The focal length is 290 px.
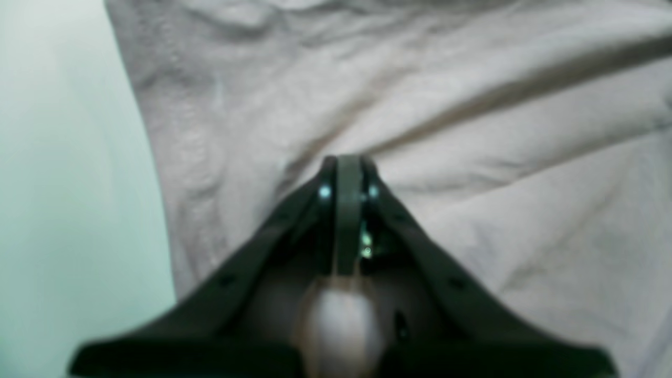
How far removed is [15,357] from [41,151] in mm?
80

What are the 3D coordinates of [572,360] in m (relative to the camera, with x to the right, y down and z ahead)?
(0.034, 0.025, 0.041)

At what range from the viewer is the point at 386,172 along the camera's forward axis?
124 millimetres

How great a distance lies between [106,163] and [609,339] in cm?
23.2

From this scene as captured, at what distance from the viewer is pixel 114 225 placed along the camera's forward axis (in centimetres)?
10.9

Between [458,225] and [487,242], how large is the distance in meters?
0.015

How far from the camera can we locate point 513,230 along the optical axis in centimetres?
12.8

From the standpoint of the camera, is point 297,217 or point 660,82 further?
point 660,82

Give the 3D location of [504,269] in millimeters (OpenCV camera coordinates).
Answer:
(73, 34, 127)

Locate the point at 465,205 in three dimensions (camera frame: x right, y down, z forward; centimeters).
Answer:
(5.6, 0.6, 13.0)

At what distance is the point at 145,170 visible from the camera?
112 mm

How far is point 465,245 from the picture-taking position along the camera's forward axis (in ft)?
0.416

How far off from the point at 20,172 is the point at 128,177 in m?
0.038

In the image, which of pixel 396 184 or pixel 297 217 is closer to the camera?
pixel 297 217

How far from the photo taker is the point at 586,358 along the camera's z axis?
0.042 metres

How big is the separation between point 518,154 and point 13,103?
204 mm

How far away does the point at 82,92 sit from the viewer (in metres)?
0.107

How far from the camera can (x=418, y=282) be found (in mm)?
68

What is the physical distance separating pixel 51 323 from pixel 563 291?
0.214 meters

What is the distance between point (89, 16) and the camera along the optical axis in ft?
0.349
